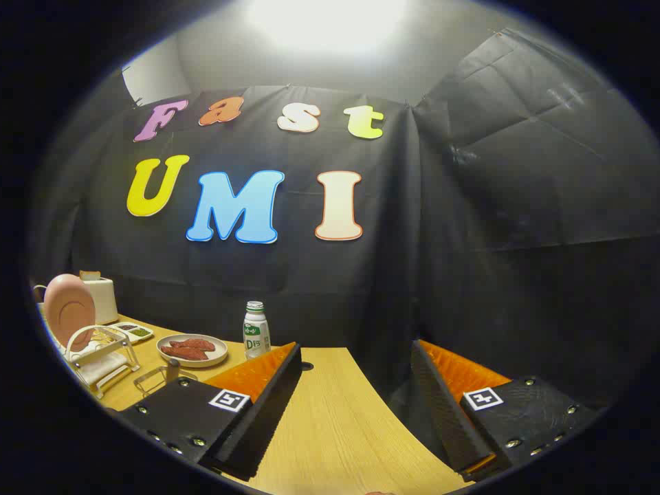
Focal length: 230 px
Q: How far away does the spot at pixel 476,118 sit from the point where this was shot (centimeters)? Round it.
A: Estimated at 50 centimeters.
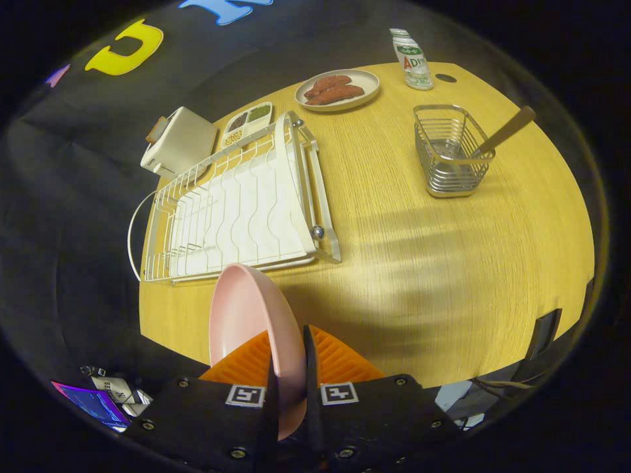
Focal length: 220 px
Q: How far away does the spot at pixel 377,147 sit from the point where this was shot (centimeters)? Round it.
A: Estimated at 31 centimeters.
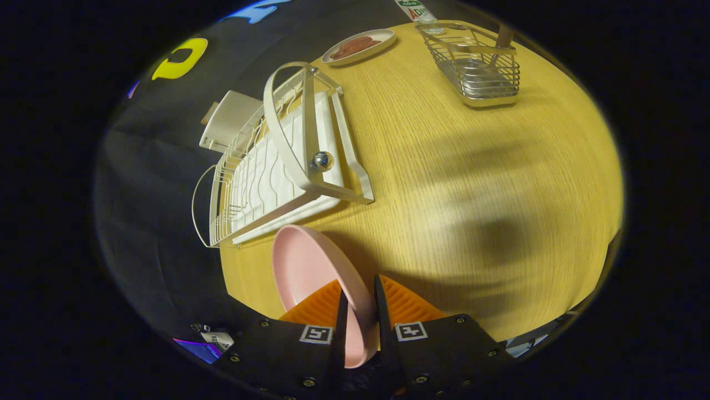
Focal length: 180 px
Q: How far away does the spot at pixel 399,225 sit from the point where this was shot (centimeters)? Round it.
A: Estimated at 17 centimeters.
